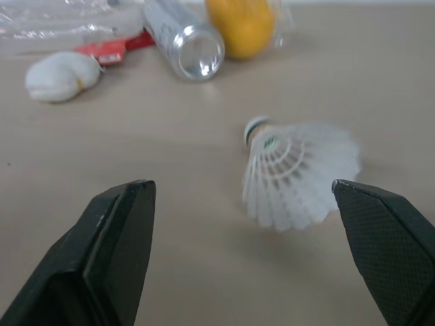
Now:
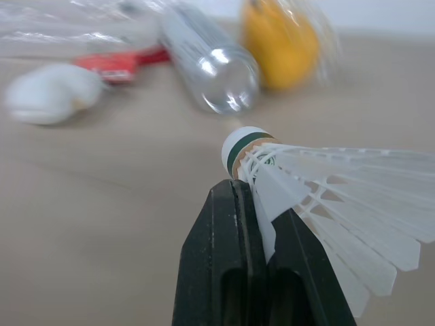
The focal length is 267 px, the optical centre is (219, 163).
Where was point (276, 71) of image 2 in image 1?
[240, 41]
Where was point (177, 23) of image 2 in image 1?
[155, 9]
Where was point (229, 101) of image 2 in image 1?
[200, 69]
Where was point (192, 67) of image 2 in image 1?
[170, 45]
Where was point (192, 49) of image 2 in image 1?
[169, 31]
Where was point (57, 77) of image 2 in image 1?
[62, 61]
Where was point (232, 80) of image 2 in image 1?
[201, 51]
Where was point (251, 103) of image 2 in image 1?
[220, 70]
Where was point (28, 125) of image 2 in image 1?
[43, 103]
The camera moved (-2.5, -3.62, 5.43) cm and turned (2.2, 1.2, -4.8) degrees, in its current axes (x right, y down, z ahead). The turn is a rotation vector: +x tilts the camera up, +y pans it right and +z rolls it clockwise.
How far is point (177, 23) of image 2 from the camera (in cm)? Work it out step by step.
Same point in image 1: (155, 9)
Lens distortion: small
Corrected for the turn = (155, 9) rotated by (-2.2, -1.2, 4.8) degrees = (163, 17)
Parallax in x = 163 - 177 = -14 px
Pixels from centre = 163 - 219 = -56 px
Depth = (focal length * move right - pixels from centre * move ahead) / parallax = (267 * (-2.5) - (-56) * 5.43) / (-14) = (-667.5 - (-304.08)) / (-14) = -363.42 / (-14) = 26.0 cm
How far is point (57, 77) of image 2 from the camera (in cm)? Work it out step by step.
Same point in image 1: (62, 61)
Lens distortion: small
Corrected for the turn = (62, 61) rotated by (-2.2, -1.2, 4.8) degrees = (65, 59)
Parallax in y = 59 - 77 = -18 px
Pixels from centre = 59 - 163 = -104 px
Depth = (focal length * move down - pixels from centre * move ahead) / parallax = (267 * (-3.62) - (-104) * 5.43) / (-18) = (-966.54 - (-564.72)) / (-18) = -401.82 / (-18) = 22.3 cm
